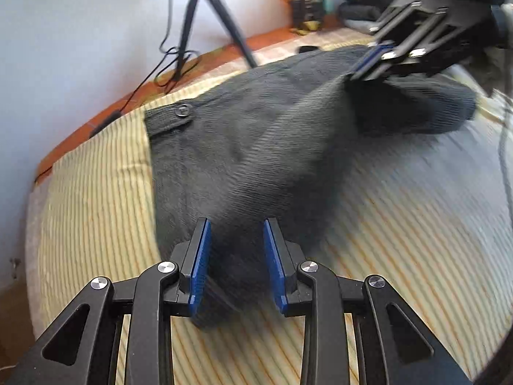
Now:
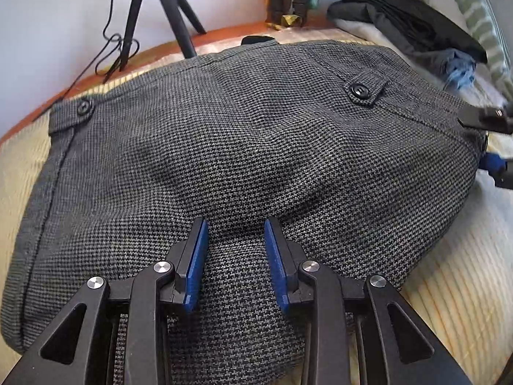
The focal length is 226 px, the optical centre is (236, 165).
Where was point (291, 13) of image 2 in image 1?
[310, 18]
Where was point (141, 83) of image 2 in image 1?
[231, 88]
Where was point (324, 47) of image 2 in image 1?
[354, 52]
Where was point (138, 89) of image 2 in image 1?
[231, 93]
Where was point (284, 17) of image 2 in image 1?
[306, 23]
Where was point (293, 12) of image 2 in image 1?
[310, 17]
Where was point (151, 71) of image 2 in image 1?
[234, 77]
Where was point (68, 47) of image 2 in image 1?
[116, 62]
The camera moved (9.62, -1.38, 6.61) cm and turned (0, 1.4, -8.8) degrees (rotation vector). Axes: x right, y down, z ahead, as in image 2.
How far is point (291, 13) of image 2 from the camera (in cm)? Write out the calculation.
Same point in image 1: (310, 18)
Lens distortion: too large to triangulate
Depth ≈ 31.3 cm
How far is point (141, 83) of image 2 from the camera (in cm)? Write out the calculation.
Same point in image 1: (231, 88)
Lens distortion: too large to triangulate
Depth ≈ 19.8 cm
